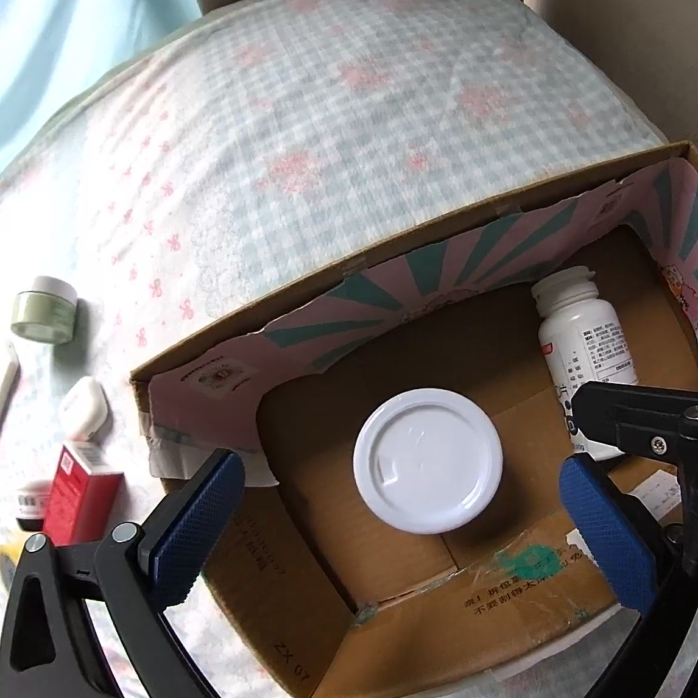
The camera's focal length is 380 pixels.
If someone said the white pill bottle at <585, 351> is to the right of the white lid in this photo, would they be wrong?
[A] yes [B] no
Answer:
B
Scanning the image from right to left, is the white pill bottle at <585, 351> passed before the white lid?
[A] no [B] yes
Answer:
B
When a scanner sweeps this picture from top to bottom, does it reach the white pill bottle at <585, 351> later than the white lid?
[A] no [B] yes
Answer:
A
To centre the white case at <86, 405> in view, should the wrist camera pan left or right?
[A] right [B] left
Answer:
B
